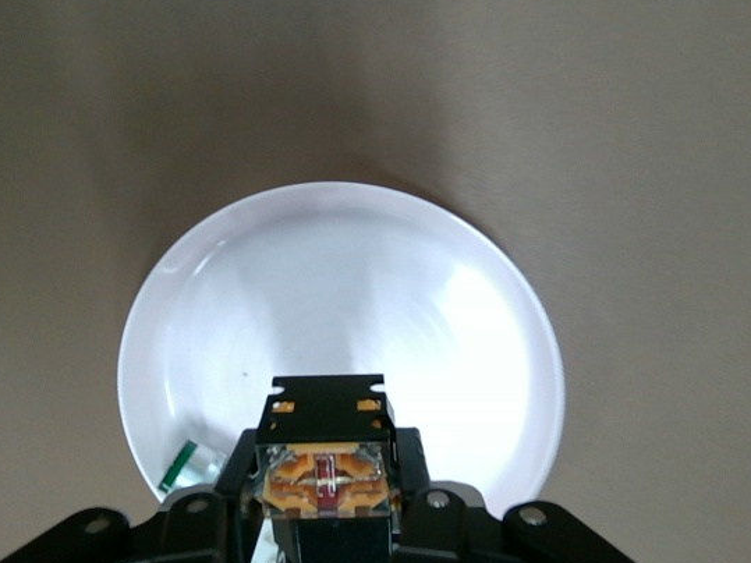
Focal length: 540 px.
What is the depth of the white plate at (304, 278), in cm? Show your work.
Physical size ≈ 17.8 cm
Opposite edges: (124, 333), (558, 356)
Size in the image = √((558 - 124)² + (356 - 333)²) = 435 px
Depth = focal length × physical size / size in the image = 540 × 17.8 / 435 = 22.1 cm
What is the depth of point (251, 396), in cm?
24.0
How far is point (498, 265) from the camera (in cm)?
21.4
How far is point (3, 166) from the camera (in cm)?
22.5
